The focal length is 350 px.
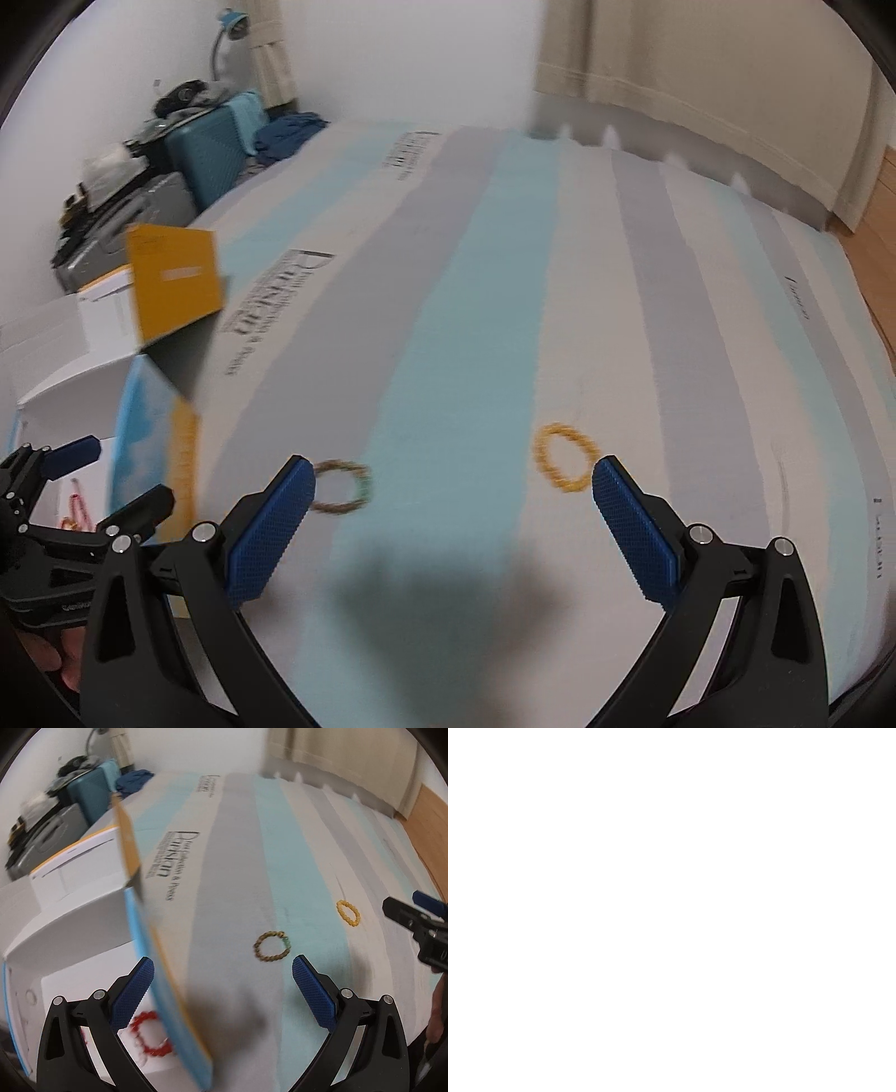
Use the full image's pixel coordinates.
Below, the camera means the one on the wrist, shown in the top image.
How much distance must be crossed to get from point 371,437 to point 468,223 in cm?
41.3

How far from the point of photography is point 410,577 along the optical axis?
9.21 inches

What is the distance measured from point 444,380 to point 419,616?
0.230 m

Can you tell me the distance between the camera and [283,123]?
0.815 meters

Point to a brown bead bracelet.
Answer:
(343,486)

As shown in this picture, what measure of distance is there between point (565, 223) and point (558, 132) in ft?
1.761

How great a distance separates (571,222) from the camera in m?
0.576

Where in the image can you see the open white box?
(67,347)

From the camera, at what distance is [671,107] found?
1.887 ft

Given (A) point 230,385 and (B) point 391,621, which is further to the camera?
(A) point 230,385

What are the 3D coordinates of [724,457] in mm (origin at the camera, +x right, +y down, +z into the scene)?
(299, 103, 289)

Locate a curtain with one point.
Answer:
(699, 67)

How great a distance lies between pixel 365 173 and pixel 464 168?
23.5 centimetres

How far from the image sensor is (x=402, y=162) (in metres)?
0.738

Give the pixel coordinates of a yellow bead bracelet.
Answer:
(564, 457)

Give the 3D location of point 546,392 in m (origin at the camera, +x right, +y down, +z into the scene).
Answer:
(0.092, 0.029, 0.349)

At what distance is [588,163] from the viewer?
0.731m

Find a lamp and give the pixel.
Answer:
[233,17]

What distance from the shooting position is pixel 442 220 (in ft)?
1.879

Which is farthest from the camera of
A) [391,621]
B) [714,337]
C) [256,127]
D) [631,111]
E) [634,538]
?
[256,127]

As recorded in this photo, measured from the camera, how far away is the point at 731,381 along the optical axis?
13.90 inches
